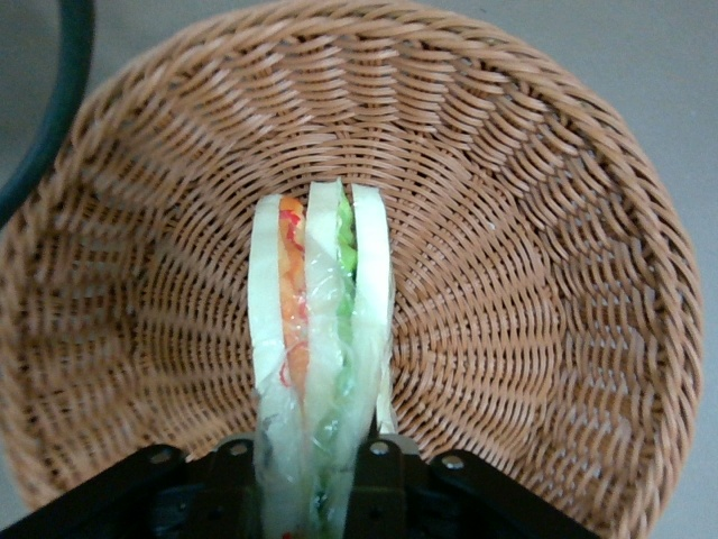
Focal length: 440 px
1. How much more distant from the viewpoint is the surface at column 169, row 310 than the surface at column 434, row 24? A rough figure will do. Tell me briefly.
By about 5 centimeters.
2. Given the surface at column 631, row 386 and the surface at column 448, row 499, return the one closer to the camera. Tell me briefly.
Should be the surface at column 448, row 499.
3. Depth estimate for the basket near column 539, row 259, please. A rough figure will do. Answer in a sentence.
The camera is 21 centimeters from the basket near column 539, row 259.
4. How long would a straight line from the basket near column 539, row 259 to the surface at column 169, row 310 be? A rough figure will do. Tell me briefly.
Best guess: 18 centimeters.
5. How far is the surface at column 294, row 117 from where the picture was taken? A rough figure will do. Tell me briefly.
Approximately 20 centimeters.
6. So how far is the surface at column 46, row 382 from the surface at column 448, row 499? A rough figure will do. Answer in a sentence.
I'd say 18 centimeters.
